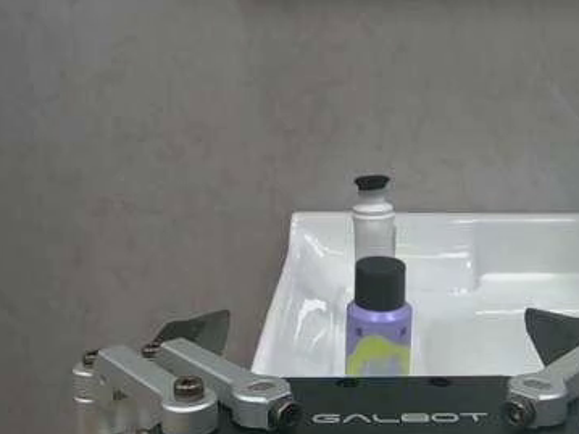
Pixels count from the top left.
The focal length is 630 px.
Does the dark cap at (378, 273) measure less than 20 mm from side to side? no
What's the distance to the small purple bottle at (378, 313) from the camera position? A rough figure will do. 409 mm
